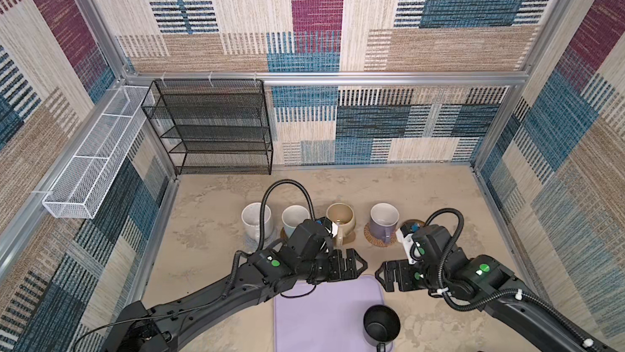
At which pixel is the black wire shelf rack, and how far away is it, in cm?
(204, 126), 111.5 cm
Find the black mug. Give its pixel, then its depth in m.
(382, 324), 0.838 m
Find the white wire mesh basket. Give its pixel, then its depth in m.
(106, 142), 0.814 m
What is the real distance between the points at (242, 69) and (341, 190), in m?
0.513
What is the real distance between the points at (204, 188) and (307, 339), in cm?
65.8
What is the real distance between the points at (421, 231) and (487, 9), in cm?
64.5
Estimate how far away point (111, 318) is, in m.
0.888
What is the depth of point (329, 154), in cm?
121.9
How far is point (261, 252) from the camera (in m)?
0.594
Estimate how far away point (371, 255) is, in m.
1.004
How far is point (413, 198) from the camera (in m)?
1.125
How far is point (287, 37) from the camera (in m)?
0.878
